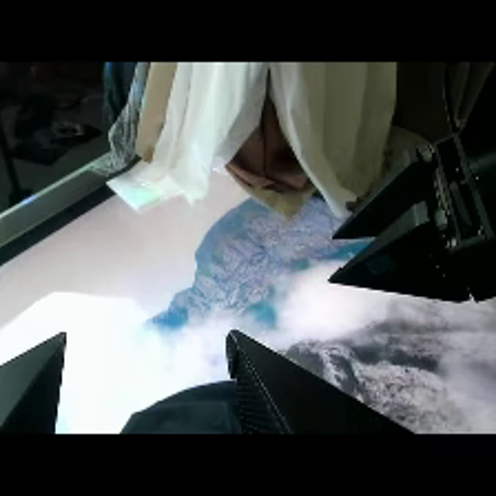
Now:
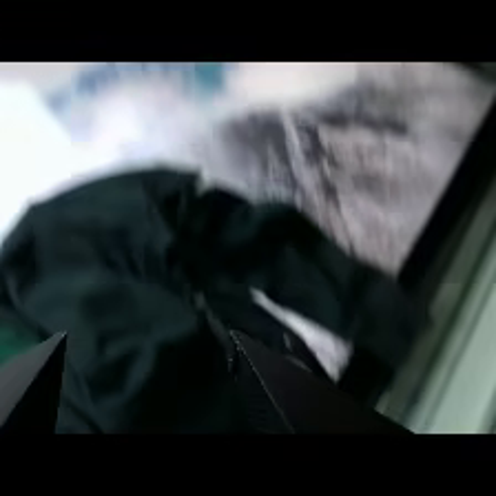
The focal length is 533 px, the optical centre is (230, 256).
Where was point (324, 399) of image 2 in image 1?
on the gripper
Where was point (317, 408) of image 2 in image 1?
on the gripper
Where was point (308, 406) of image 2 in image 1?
on the gripper
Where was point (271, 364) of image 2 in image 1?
on the gripper
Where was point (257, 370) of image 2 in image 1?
on the gripper
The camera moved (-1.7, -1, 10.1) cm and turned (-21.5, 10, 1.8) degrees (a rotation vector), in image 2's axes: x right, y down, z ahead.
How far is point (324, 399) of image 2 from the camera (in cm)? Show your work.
In image 1: it moves with the camera, so can't triangulate
Estimated depth ≈ 11.4 cm
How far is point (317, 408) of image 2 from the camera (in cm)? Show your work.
In image 1: it moves with the camera, so can't triangulate
Estimated depth ≈ 10.9 cm
